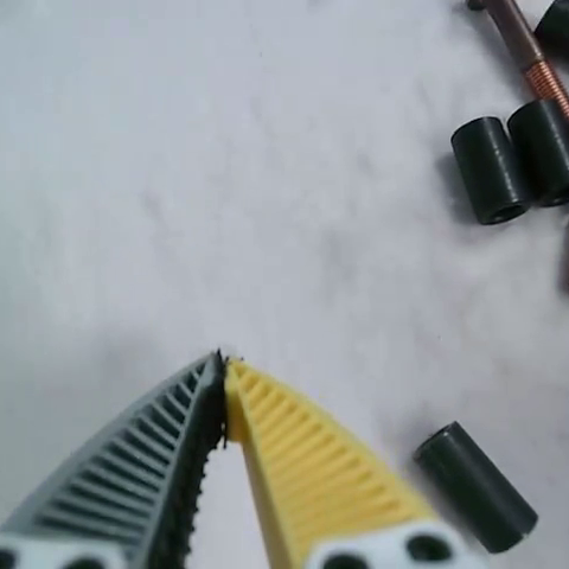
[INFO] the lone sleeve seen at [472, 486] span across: 0.7in
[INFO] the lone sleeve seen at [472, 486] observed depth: 6.0in
